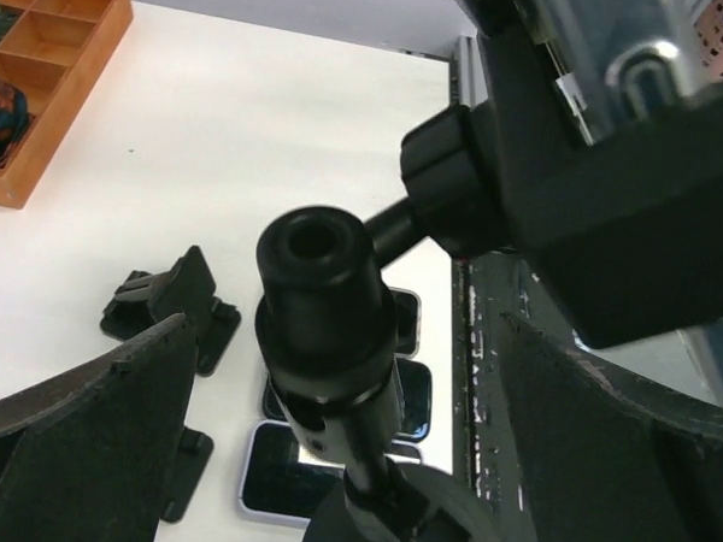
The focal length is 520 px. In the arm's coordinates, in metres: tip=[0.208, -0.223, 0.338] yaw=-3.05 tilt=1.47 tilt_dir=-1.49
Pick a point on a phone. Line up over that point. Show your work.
Phone: pixel (288, 479)
Where the gripper would land: (302, 501)
Gap right in the picture ≈ -0.012 m
Gap up in the picture ≈ 0.015 m
Picture right, in the arm's axes = (cos(yaw), sin(yaw)) = (cos(-3.05), sin(-3.05)) = (-0.996, -0.091)
Picture up, in the arm's axes = (-sin(yaw), cos(yaw)) = (0.091, -0.996)
Move = gap right × picture right + gap up × picture up = -0.012 × (-0.996, -0.091) + 0.015 × (0.091, -0.996) = (0.013, -0.014) m
Target = tip + move = (0.208, -0.223) + (0.013, -0.014) = (0.221, -0.237) m
Length of the move = √(0.013² + (-0.014)²) = 0.019 m
Lined up already (within 0.02 m)? 0.019 < 0.02, so yes
